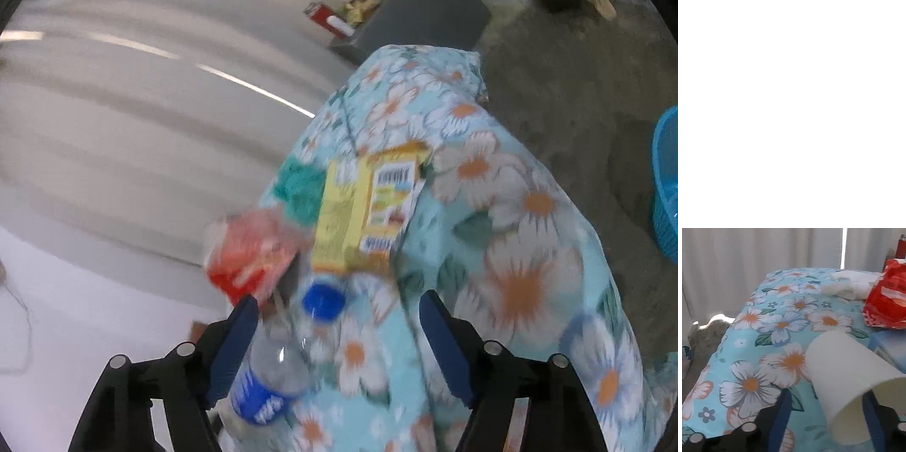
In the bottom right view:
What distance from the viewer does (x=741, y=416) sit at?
0.158 metres

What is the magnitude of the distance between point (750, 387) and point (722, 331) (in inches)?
44.50

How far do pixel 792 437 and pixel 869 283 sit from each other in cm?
31.0

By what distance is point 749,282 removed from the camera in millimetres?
1156

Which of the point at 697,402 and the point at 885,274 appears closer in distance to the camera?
the point at 697,402

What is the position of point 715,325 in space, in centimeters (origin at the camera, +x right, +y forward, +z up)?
(-58.8, 127.5, 10.7)

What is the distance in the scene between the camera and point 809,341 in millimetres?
236

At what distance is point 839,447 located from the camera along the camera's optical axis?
12.9cm

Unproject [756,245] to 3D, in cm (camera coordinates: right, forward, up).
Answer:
(-24.8, 100.9, 56.9)

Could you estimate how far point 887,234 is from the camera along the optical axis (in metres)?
0.892

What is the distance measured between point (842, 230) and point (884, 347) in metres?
0.995

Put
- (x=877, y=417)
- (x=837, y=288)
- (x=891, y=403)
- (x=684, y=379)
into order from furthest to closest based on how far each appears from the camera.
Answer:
1. (x=684, y=379)
2. (x=837, y=288)
3. (x=891, y=403)
4. (x=877, y=417)

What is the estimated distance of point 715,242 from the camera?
965 mm

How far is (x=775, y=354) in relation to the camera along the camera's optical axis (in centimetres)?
22.0

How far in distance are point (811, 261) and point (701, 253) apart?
2.340 ft

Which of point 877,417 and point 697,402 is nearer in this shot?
point 877,417

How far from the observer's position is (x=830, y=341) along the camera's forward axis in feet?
0.515

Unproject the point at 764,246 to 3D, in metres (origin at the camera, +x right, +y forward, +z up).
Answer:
(-0.200, 1.018, 0.562)

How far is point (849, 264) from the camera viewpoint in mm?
1039

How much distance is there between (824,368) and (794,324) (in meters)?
0.142

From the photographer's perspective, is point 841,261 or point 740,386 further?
point 841,261

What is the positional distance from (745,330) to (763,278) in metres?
0.970

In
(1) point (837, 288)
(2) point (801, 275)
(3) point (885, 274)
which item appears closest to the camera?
(3) point (885, 274)
